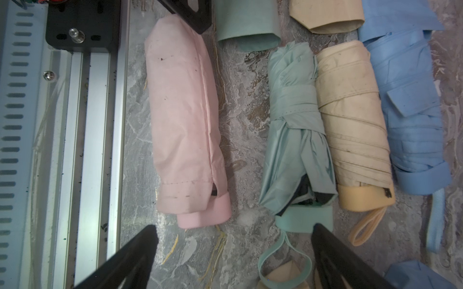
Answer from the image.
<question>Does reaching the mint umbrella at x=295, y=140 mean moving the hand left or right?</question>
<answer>right</answer>
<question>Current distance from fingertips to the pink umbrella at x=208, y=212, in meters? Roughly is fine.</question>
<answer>0.06</answer>
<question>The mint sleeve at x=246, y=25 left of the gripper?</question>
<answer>Nope.</answer>
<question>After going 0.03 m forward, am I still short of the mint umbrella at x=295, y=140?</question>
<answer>Yep.</answer>
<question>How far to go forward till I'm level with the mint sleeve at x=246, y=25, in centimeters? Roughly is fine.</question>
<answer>13</answer>
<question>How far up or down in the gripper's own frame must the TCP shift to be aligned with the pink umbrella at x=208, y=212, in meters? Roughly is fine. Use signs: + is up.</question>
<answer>-0.03</answer>
